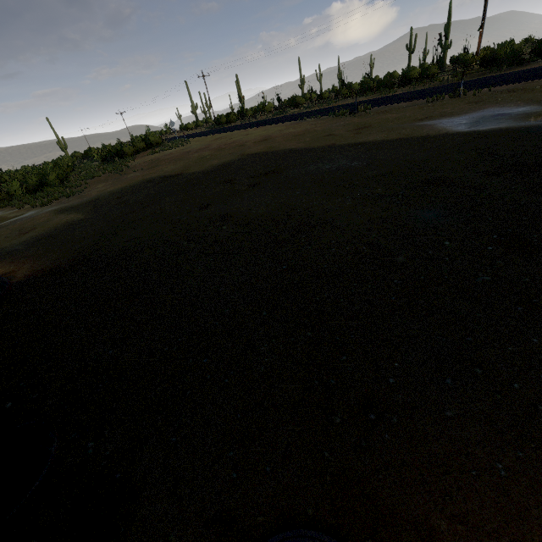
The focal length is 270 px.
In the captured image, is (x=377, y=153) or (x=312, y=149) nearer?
(x=377, y=153)

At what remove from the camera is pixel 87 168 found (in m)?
31.1

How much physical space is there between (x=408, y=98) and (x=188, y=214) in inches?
762

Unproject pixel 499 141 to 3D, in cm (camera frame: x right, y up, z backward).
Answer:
(609, 345, -723)

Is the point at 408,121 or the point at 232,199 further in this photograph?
the point at 408,121

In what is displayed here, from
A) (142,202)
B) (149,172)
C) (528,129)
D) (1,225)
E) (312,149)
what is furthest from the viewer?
(149,172)

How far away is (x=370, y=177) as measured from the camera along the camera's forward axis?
276 inches

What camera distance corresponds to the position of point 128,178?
60.3 feet

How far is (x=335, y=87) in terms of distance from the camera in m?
67.8

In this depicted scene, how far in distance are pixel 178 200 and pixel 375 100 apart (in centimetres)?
2277

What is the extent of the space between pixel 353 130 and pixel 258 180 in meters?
7.49

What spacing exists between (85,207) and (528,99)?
19.2 m

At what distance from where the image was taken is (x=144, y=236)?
273 inches

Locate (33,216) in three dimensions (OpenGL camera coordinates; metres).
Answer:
(-11.93, 2.74, -13.61)

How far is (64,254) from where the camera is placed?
278 inches

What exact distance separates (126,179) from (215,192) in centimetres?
1227

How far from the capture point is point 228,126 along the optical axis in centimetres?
4194

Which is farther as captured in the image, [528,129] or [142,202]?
[142,202]

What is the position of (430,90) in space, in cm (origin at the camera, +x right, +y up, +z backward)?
(1233, 1397, -2094)

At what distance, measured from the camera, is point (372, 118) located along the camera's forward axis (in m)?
15.5

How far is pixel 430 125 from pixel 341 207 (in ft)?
27.4

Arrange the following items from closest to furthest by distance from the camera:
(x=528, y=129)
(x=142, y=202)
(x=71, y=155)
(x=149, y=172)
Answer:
(x=528, y=129)
(x=142, y=202)
(x=149, y=172)
(x=71, y=155)

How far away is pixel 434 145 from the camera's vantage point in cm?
827
